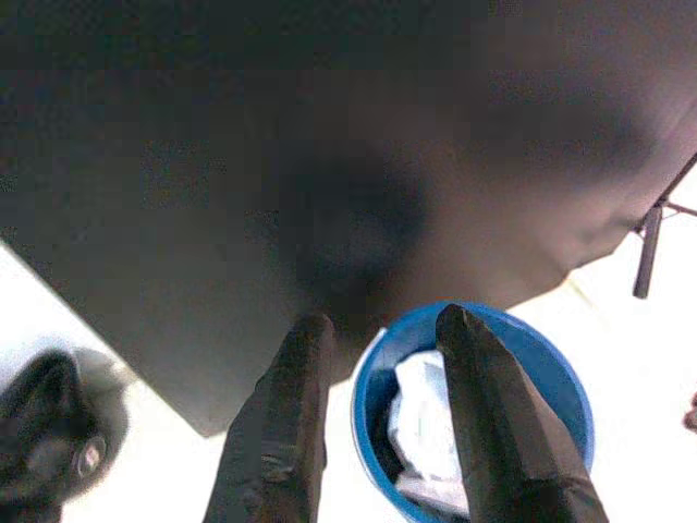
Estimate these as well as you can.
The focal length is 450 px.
Which sits further from the lens, point (118, 501) or point (523, 301)?
point (523, 301)
Checking: how far is point (100, 472) from my camera right now (cm)? Leave out the unit.
68.7
Would you say point (651, 363) is behind point (126, 503), depth-wise, from the camera's view? Write 1 for yes and 0 for no.
1
